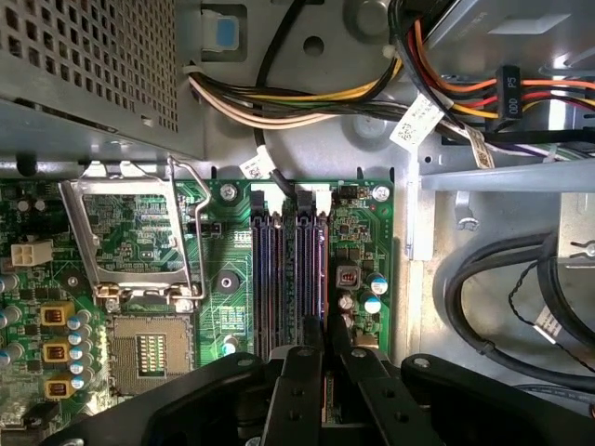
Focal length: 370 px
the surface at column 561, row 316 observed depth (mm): 165
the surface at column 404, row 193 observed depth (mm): 183
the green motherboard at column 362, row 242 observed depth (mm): 177
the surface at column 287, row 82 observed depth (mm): 177
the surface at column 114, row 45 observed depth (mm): 91
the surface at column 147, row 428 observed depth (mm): 77
